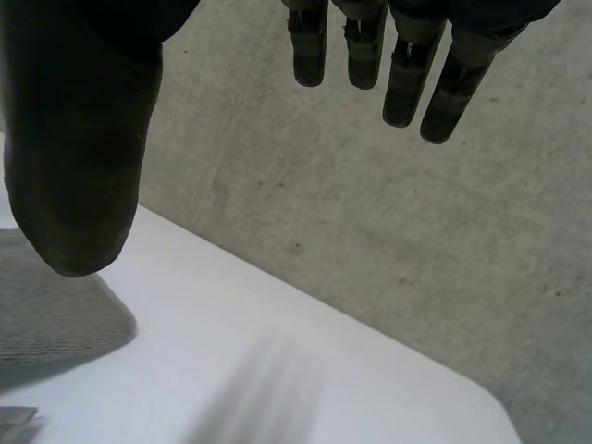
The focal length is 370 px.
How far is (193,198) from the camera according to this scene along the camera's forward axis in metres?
0.725

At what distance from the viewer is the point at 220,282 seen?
61.8 centimetres

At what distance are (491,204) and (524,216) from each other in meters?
0.055

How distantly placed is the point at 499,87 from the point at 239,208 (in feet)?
1.602

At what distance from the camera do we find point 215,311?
0.537 m

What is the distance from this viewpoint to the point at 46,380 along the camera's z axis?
0.325 m

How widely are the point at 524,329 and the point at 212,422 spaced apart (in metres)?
0.540

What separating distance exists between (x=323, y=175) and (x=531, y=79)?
0.358 meters

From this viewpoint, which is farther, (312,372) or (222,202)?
(222,202)

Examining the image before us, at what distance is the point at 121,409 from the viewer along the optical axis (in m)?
0.338

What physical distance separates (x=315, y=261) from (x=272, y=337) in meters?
0.194

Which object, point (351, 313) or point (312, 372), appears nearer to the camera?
point (312, 372)

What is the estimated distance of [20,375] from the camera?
0.317 metres

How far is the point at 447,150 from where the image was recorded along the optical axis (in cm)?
60.4

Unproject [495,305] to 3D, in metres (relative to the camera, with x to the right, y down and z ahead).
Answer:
(0.349, 0.150, 0.624)

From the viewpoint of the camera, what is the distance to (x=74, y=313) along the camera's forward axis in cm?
38.0

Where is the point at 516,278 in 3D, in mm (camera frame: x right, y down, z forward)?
(377, 101, 610)

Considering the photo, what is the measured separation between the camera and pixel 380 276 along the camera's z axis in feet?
2.173

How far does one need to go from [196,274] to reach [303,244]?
0.202 m

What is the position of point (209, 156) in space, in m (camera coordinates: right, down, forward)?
(-0.161, -0.120, 0.705)
